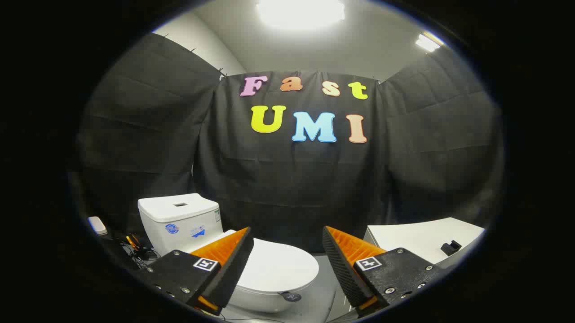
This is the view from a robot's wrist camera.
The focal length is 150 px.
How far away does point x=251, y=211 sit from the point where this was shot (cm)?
Approximately 111.1 cm.
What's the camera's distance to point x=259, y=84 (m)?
It's 1.229 m away.
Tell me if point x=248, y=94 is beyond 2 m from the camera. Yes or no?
No
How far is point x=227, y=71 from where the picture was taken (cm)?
Approximately 147.4 cm.
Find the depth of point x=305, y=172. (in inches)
Around 43.8 in.
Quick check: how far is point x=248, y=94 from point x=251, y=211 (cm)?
About 124.7 cm, straight-line.
